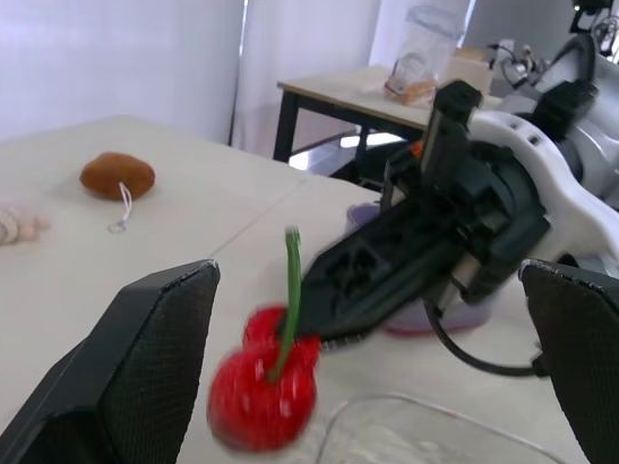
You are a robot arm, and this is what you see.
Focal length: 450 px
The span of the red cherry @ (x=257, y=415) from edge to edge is 2.8 centimeters.
